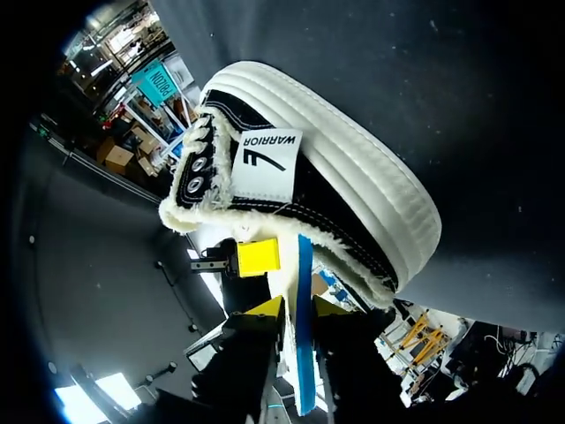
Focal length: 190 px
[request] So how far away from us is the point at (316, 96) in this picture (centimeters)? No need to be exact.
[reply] 9
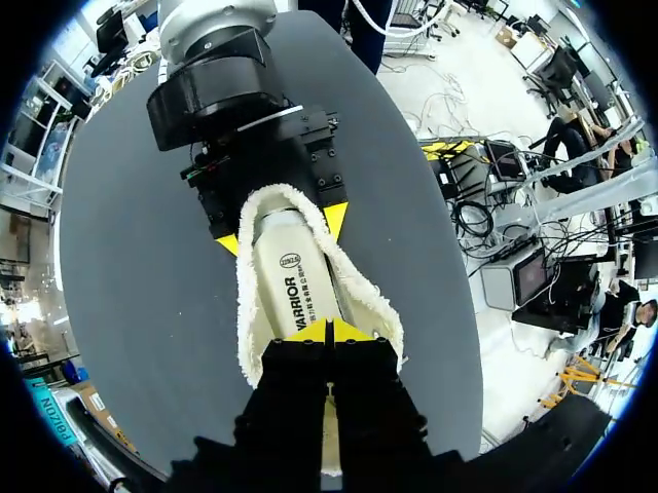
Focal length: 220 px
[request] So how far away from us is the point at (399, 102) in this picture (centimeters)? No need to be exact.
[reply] 109
